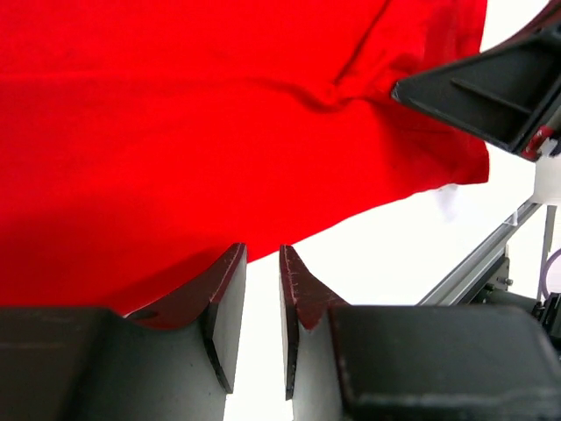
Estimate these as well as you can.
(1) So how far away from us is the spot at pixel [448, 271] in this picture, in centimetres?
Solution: About 38.4cm.
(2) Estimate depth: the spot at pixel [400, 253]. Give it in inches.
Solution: About 12.1in.
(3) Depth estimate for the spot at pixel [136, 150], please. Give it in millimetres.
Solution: About 150mm.
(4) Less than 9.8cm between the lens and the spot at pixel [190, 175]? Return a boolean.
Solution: False
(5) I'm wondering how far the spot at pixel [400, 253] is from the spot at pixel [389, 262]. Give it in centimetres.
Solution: About 1.8cm.
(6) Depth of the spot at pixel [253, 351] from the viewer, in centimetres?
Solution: About 21.0cm.
